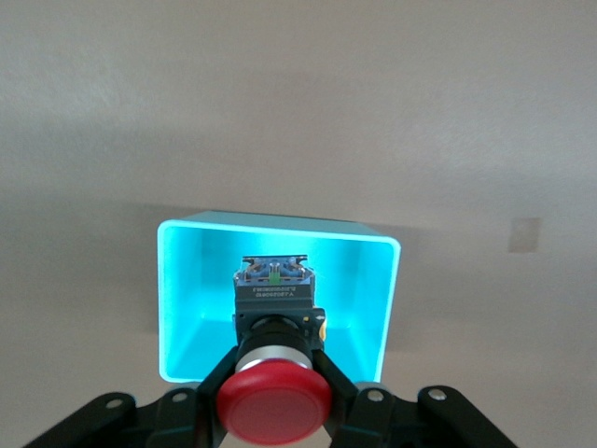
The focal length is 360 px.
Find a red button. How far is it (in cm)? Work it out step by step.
Location: (276, 401)
Edge pixels: (216, 402), (330, 402)
Size in pixels = 330 − 216 = 114 px
Physical size ≈ 3.6 cm
Depth = focal length × physical size / size in pixels = 360 × 3.6 / 114 = 11.4 cm
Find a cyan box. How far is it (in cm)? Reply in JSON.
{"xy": [201, 247], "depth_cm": 28.5}
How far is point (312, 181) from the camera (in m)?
0.277
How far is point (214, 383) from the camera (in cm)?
12.4
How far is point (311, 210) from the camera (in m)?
0.282
